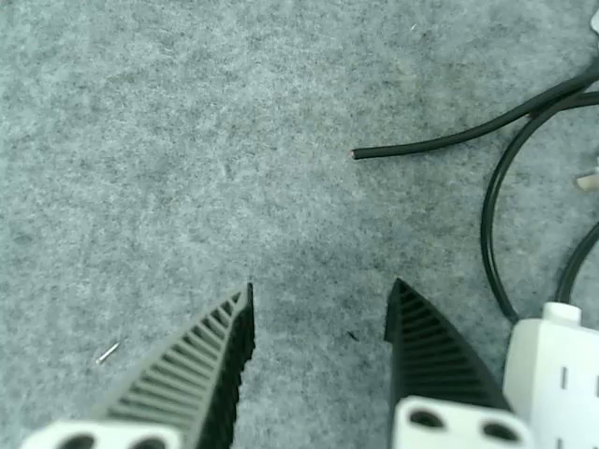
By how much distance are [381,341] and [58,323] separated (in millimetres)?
117

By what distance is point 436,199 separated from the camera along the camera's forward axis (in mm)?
164

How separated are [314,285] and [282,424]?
5.0 cm

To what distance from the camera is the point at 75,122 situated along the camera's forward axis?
16.5 cm

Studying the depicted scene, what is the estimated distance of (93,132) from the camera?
16.4 cm

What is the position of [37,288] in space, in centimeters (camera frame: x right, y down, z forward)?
(-9.4, 2.3, 15.4)

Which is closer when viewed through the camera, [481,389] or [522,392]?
[481,389]

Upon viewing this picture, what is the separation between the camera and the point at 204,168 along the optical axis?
0.16 meters

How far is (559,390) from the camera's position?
0.441 ft

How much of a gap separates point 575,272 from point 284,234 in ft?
0.35

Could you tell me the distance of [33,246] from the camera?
157 millimetres

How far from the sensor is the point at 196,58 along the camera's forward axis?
171 mm

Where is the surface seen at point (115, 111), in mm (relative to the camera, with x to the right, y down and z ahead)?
(-71, -44, 166)

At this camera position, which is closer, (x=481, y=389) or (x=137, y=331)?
(x=481, y=389)

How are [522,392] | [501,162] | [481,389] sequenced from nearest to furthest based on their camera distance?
[481,389] → [522,392] → [501,162]

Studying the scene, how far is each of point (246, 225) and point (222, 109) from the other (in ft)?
0.16

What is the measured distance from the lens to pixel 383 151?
0.16m

